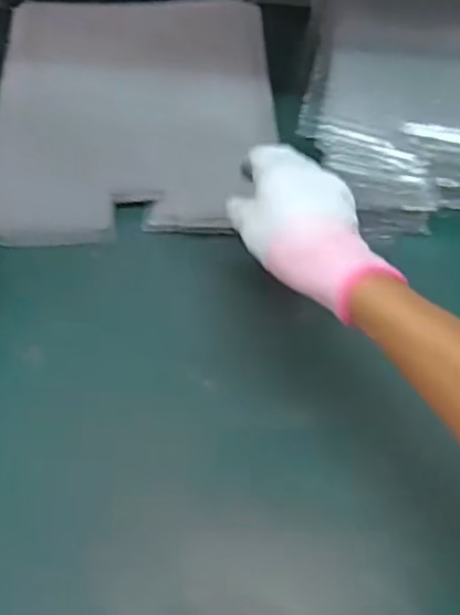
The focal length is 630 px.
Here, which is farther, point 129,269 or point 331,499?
point 129,269

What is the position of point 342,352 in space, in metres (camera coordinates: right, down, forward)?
(0.096, 0.039, 0.539)

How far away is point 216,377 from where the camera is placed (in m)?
0.545

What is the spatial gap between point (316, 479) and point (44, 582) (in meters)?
0.228

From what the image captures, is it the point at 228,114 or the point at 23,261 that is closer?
the point at 23,261

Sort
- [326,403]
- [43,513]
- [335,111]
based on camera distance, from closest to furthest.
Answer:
1. [43,513]
2. [326,403]
3. [335,111]

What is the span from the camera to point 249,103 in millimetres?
655

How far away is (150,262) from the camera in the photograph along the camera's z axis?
575 millimetres

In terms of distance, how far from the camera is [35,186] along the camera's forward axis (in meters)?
0.600

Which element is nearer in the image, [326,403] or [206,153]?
[326,403]

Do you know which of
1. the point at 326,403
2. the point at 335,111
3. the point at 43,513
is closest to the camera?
the point at 43,513

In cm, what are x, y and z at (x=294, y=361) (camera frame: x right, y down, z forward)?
(5.6, 4.7, 54.6)

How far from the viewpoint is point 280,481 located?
52.5cm

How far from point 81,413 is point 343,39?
438 mm

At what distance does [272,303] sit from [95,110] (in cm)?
26.3

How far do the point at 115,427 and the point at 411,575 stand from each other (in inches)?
10.40

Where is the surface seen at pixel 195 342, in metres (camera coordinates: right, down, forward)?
(-0.030, 0.031, 0.550)

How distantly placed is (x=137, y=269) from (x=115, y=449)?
160mm

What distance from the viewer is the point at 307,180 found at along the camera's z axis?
429 millimetres

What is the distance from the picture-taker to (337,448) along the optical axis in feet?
1.724

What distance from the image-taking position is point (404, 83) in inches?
24.63

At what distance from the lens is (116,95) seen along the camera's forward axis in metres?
0.646

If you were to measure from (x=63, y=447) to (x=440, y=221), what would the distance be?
1.309ft
